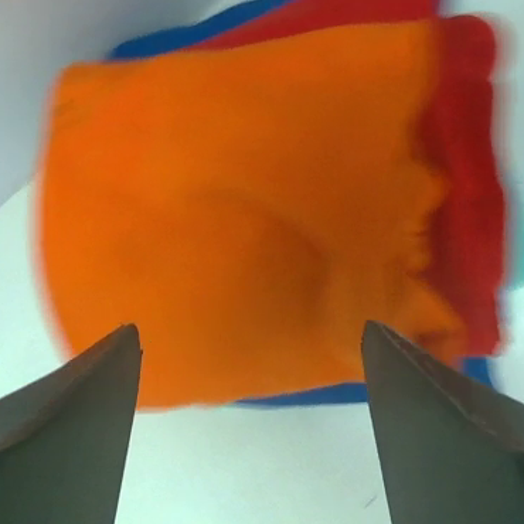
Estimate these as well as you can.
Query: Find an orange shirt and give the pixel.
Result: (225, 207)
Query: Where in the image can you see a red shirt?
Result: (473, 207)
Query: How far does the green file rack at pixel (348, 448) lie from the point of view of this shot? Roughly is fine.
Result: This photo doesn't show any green file rack.
